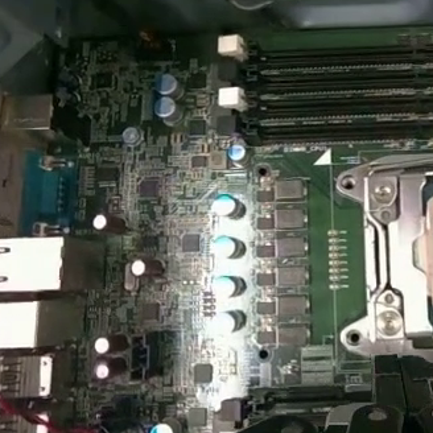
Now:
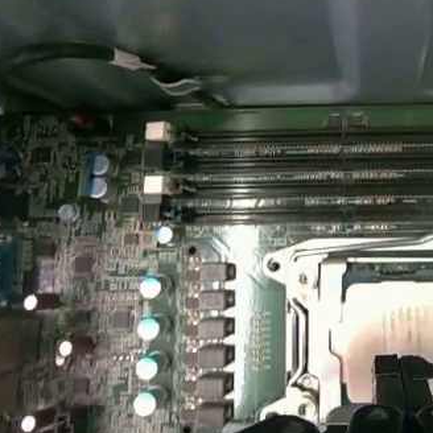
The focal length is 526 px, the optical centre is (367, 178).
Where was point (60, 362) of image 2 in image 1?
[129, 286]
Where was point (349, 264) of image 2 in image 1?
[427, 178]
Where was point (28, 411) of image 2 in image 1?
[97, 337]
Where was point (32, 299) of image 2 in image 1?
[100, 218]
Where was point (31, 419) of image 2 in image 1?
[104, 341]
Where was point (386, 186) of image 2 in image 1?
out of view
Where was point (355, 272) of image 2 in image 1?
out of view
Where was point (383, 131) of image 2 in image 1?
out of view
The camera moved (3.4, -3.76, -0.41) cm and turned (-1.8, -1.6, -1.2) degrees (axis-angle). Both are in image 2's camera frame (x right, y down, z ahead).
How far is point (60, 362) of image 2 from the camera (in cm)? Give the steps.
In image 1: (129, 286)
Lens distortion: too large to triangulate
Depth ≈ 19.3 cm
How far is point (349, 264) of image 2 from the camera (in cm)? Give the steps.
In image 1: (427, 178)
Lens distortion: small
With the camera's turn undone = (427, 178) rotated by (1.8, 1.6, 1.2) degrees = (442, 163)
Parallax in y = 163 - 264 = -101 px
Pixels from centre = 163 - 178 = -15 px
Depth = (focal length * move down - pixels from centre * move ahead) / parallax = (526 * (-3.76) - (-15) * (-0.41)) / (-101) = (-1977.76 - 6.15) / (-101) = -1983.91 / (-101) = 19.6 cm
